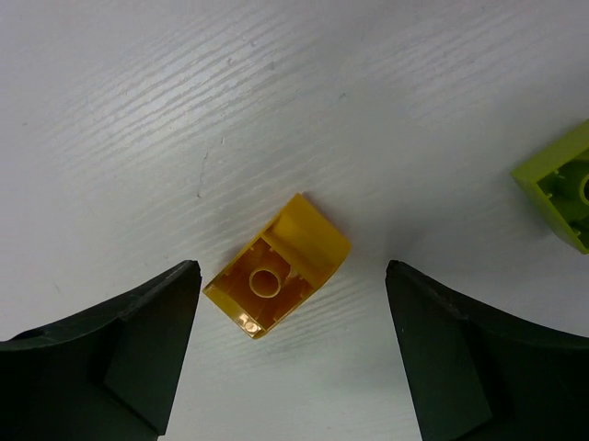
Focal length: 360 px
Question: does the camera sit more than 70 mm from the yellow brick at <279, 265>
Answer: Yes

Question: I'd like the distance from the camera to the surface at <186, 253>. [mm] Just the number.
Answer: 169

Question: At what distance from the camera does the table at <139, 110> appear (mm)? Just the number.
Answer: 154

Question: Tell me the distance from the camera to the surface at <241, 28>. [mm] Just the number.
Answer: 137

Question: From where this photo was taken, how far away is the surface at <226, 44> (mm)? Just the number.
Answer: 140

